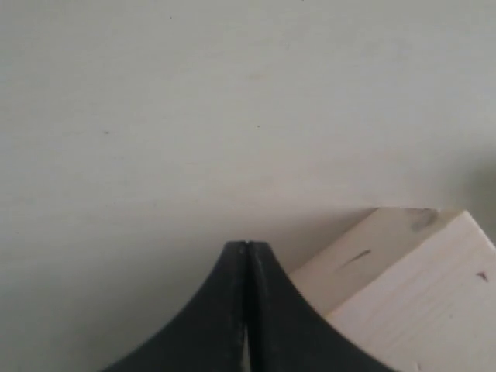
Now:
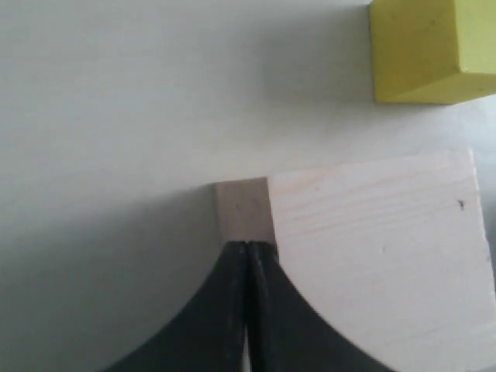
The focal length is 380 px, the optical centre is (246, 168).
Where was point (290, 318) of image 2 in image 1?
on the gripper
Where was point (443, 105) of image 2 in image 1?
out of view
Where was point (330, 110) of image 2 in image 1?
out of view
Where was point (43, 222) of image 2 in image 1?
hidden
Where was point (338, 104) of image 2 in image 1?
out of view
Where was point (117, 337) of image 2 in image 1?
out of view
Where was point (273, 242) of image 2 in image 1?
moved
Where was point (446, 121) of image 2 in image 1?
out of view
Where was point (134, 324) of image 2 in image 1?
out of view
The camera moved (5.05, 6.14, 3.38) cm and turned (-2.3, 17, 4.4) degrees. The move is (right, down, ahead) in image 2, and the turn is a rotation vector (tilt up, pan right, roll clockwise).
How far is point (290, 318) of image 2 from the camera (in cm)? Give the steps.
In image 1: it moves with the camera, so can't triangulate
Depth ≈ 7.5 cm
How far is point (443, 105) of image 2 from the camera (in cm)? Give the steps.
In image 1: out of view, so can't triangulate
Depth ≈ 24.0 cm
